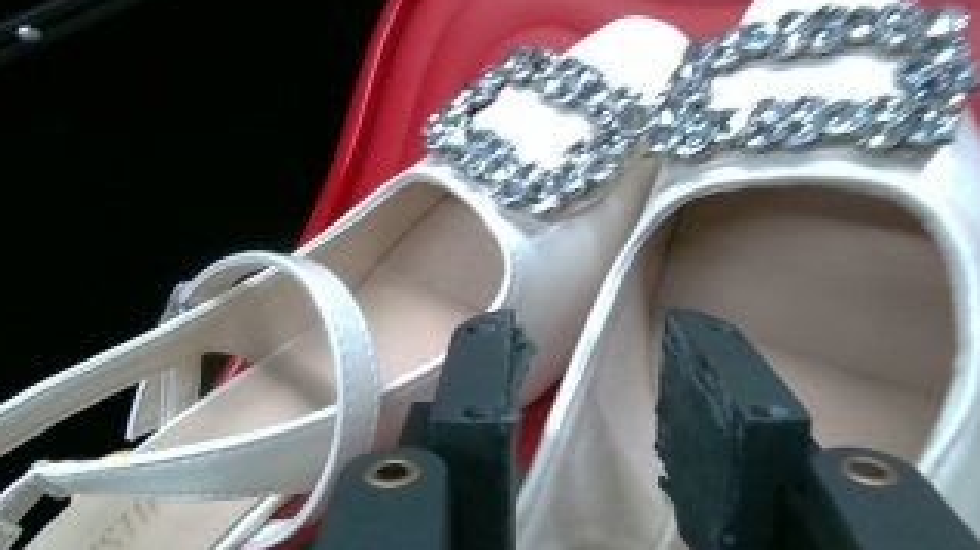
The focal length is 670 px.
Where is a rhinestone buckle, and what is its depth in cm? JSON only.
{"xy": [539, 190], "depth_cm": 15.2}
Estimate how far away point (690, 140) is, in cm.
14.0
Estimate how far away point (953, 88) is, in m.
0.126
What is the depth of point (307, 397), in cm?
18.5
